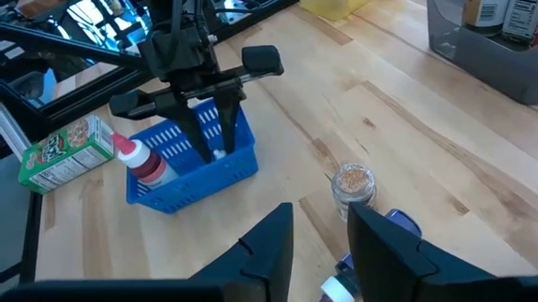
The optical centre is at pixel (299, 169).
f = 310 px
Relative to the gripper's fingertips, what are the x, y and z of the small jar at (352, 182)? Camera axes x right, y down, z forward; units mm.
(37, -5, 158)
